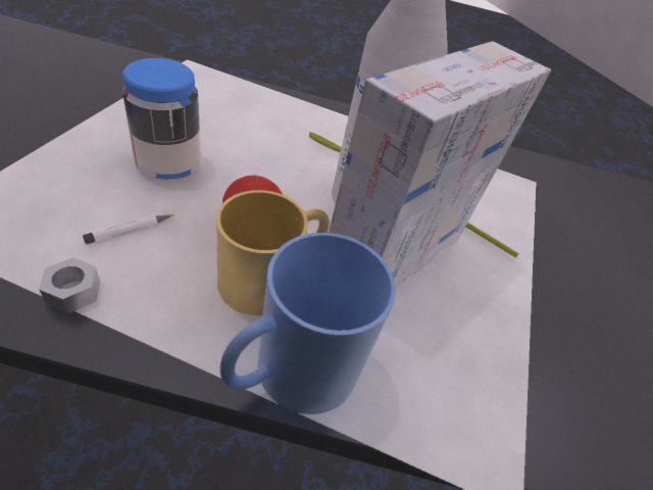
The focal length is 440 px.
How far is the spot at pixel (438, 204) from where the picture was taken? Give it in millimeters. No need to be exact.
371 mm.

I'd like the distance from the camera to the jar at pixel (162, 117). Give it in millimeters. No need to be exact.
435 mm.

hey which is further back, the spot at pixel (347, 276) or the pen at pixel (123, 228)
The pen at pixel (123, 228).

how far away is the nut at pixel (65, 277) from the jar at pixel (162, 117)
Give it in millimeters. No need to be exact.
175 mm.

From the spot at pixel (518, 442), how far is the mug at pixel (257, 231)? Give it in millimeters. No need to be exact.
287 mm.

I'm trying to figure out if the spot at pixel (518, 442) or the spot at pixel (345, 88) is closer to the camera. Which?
The spot at pixel (518, 442).

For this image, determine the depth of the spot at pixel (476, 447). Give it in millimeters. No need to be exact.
345 mm.

